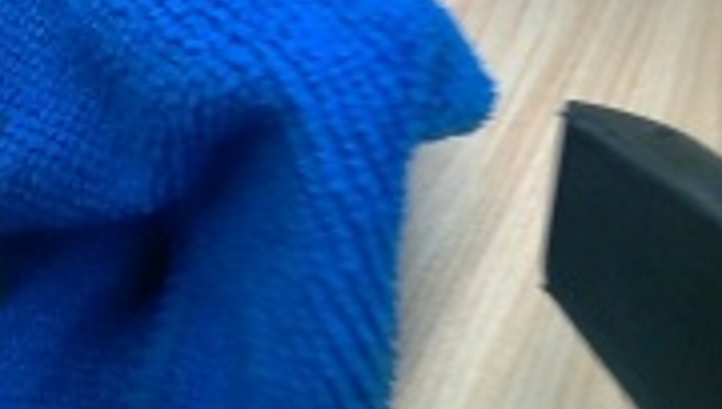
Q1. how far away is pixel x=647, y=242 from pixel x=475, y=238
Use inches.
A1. Estimated: 3.0 inches.

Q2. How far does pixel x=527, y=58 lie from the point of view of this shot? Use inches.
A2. Maybe 7.4 inches.

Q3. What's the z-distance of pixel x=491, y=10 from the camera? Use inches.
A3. Around 7.6 inches.

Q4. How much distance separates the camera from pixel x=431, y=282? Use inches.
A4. About 6.2 inches from the camera.

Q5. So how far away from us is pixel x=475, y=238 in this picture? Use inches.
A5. It's about 6.5 inches away.

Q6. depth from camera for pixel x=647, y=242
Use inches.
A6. Close to 3.5 inches.

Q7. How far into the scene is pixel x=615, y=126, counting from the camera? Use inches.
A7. Somewhere near 3.9 inches.

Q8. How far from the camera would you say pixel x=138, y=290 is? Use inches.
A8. I'd say 5.4 inches.

